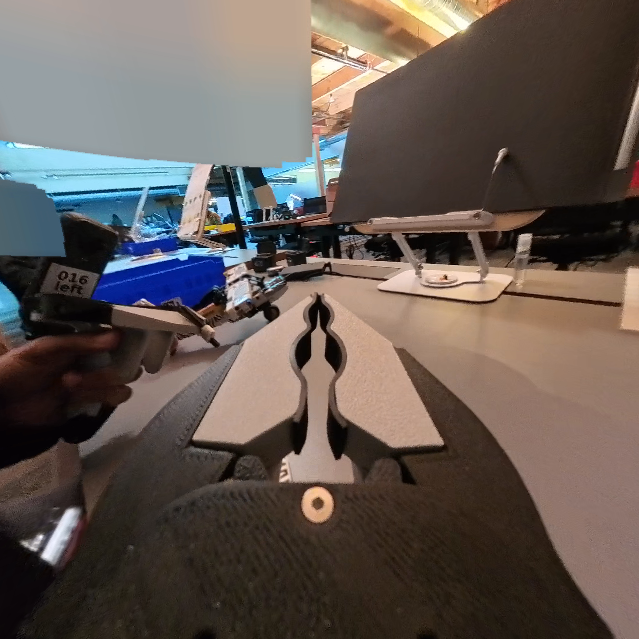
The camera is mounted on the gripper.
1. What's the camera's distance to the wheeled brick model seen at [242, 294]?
About 332 mm
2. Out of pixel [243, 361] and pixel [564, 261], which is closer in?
Pixel [243, 361]
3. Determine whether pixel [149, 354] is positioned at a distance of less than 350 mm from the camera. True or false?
True
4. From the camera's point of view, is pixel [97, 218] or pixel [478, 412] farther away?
Pixel [97, 218]
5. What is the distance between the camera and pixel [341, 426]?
About 70 mm
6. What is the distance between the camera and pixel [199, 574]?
About 42 mm
